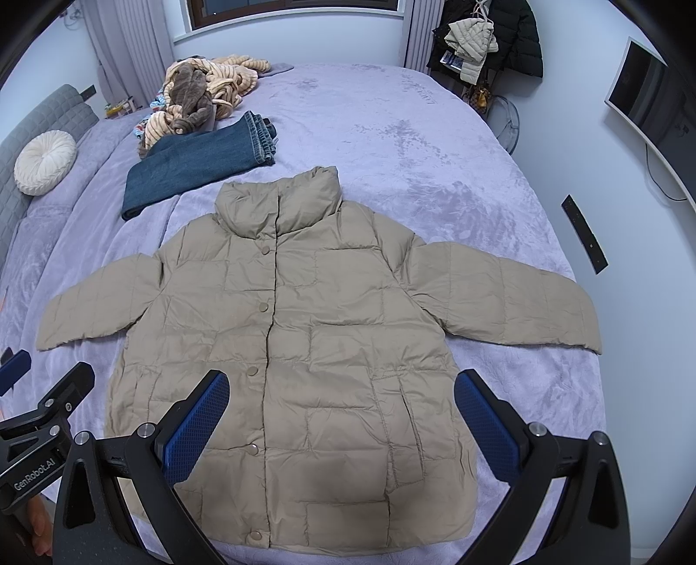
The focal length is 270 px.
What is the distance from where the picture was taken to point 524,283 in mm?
385

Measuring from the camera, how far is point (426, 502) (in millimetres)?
243

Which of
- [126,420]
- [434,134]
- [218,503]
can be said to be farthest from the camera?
[434,134]

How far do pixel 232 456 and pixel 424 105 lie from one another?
1.036 metres

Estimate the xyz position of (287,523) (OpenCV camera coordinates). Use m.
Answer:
(-0.063, 0.265, 0.224)

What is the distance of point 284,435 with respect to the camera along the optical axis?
0.918ft

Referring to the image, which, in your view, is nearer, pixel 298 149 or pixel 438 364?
pixel 438 364

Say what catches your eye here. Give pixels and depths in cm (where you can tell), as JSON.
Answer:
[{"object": "black wall socket", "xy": [583, 234]}, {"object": "beige quilted puffer jacket", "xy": [305, 343], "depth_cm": 34.6}]

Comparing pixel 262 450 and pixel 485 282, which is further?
pixel 485 282

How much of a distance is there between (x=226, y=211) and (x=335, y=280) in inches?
9.00

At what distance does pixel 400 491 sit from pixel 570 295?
0.442 metres

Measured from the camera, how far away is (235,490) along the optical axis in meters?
0.242

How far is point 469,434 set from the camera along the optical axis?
28.3cm

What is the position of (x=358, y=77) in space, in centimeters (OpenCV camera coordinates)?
(7.1, -91.0, 83.9)

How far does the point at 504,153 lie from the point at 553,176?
82.5 cm

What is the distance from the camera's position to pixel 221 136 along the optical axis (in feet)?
1.865

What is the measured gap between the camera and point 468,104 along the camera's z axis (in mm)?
1213

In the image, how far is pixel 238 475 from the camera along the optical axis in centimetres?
25.2
